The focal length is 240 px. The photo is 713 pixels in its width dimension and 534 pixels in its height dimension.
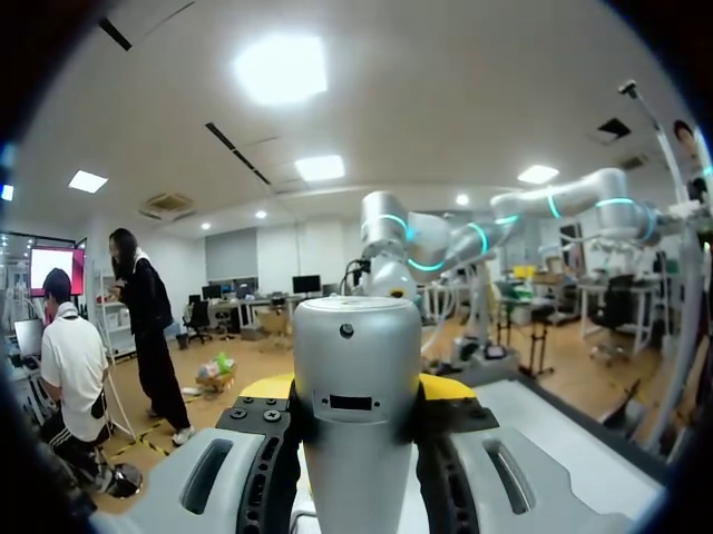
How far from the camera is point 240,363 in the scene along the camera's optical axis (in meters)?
2.89

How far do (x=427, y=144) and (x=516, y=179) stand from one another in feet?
7.27

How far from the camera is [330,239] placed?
4.94 meters

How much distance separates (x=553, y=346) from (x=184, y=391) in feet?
14.39

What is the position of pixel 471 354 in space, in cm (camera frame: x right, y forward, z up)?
(101.4, 193.4, -73.3)

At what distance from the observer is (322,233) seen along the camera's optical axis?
494.7cm

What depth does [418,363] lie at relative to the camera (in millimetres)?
84

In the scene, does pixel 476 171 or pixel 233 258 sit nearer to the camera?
pixel 476 171

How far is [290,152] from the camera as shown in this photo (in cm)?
250.2

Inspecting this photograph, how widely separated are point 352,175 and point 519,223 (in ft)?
10.38

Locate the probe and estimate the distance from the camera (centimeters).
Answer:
(357, 423), 7.2 centimeters

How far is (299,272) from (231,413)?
5.00 m

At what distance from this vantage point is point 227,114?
1.50 metres

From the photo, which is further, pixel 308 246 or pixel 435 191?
pixel 308 246

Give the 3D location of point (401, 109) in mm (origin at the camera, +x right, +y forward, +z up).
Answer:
(384, 1864, 1615)

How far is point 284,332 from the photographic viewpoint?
3491mm

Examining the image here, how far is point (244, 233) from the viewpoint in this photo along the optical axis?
494.2 centimetres

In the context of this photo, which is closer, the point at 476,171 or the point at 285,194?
the point at 476,171
